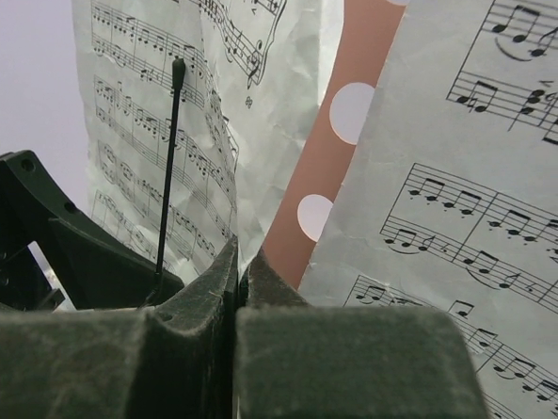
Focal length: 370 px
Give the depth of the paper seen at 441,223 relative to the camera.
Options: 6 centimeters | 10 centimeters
10 centimeters
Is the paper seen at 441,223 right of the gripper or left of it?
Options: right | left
right
